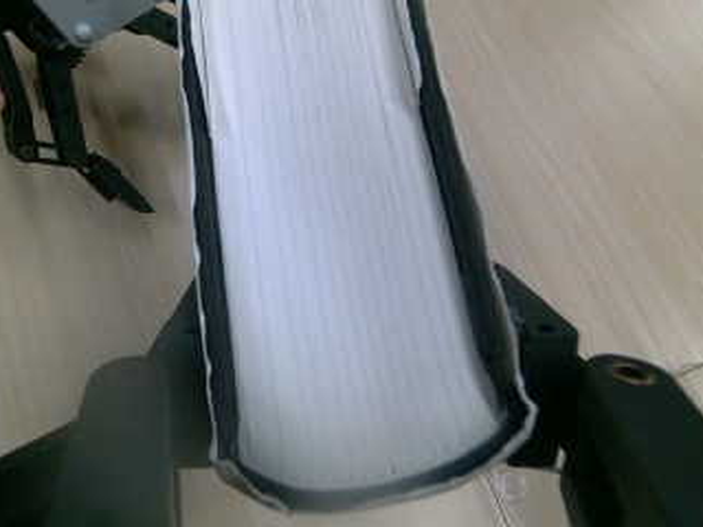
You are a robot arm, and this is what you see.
Between pixel (515, 198) and pixel (389, 315), the nearer to the camera turns out to be pixel (389, 315).
Looking at the page block @ (335, 253) and pixel (18, 317), what sits nearer the lens is the page block @ (335, 253).
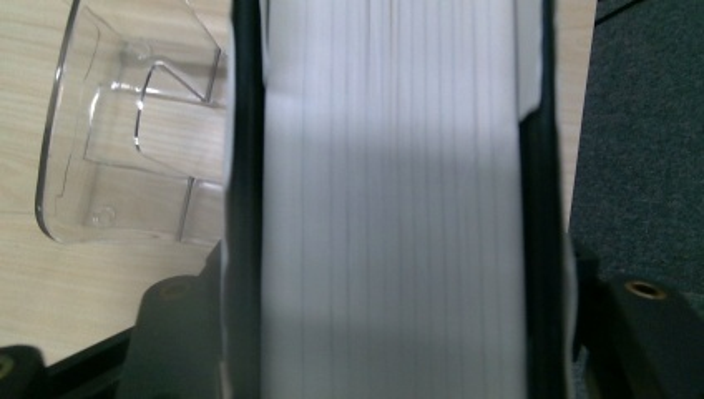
Between pixel (185, 88) and pixel (653, 211), the nearer to the camera turns out to be pixel (185, 88).
Looking at pixel (572, 138) and pixel (679, 39), what sits nearer the lens is pixel (572, 138).
